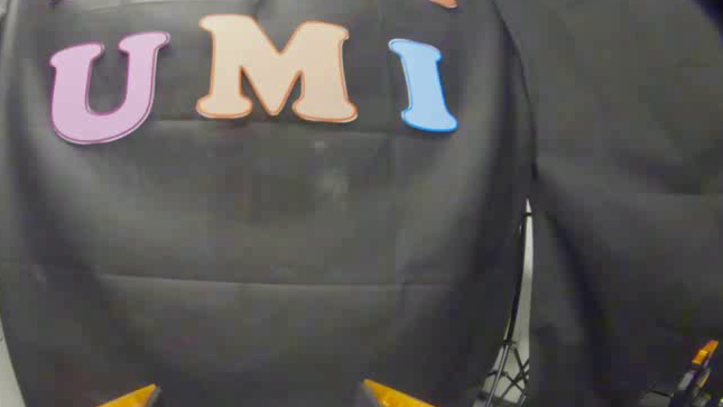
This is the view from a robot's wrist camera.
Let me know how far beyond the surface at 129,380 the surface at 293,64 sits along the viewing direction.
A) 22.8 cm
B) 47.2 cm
A

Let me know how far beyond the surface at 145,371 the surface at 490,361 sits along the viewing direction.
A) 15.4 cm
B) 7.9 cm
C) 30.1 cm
C

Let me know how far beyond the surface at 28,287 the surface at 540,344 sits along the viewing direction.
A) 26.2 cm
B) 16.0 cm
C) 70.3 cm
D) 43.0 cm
D

